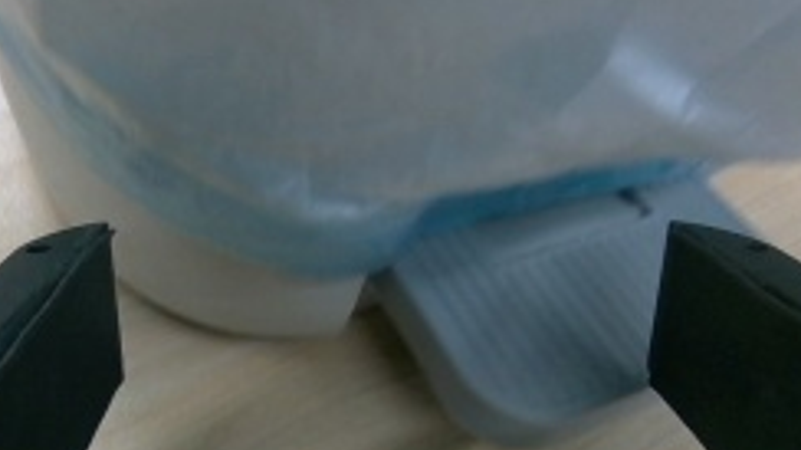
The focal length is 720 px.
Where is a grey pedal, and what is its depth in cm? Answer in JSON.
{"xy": [517, 300], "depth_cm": 10.4}
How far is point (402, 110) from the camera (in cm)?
7.6
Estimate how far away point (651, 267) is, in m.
0.114
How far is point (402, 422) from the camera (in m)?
0.132
